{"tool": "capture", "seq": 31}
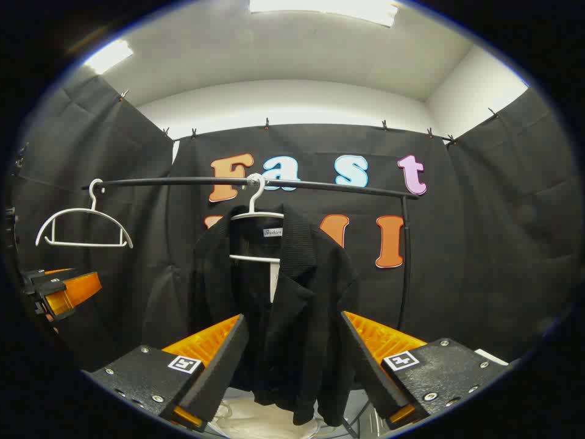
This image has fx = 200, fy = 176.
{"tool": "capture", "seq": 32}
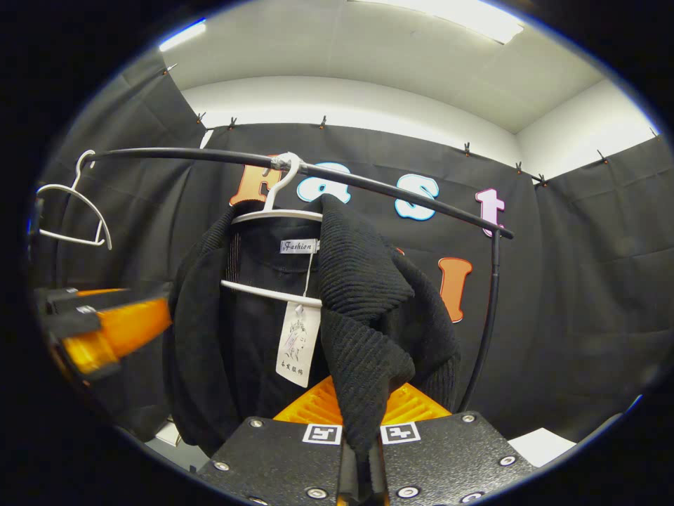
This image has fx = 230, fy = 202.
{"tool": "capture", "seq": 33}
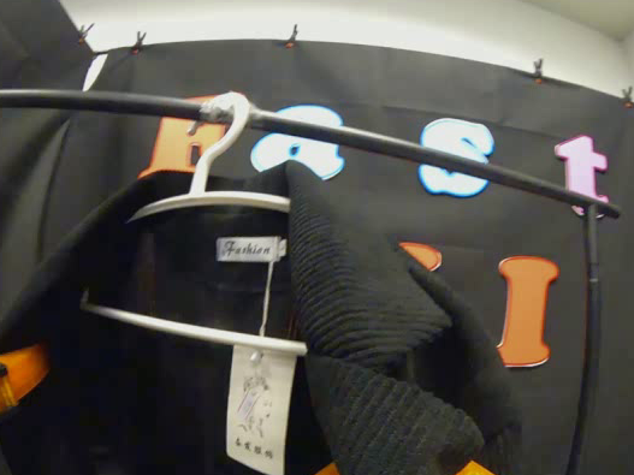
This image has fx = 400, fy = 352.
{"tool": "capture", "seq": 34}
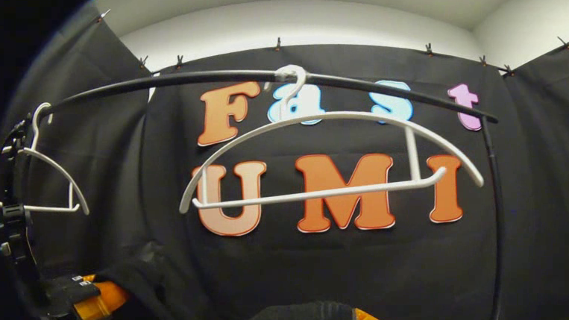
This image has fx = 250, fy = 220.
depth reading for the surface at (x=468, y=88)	0.952 m
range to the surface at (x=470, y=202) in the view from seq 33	0.928 m
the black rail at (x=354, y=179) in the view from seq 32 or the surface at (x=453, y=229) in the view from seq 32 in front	the black rail at (x=354, y=179) in the view from seq 32
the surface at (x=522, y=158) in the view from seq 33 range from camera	0.962 m
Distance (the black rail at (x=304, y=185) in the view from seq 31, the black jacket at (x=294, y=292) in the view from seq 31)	0.281 m
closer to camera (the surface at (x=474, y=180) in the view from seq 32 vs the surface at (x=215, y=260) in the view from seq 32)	the surface at (x=215, y=260) in the view from seq 32
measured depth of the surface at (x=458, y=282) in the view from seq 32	0.859 m
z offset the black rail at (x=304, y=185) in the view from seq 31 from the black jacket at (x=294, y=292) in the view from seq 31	0.170 m
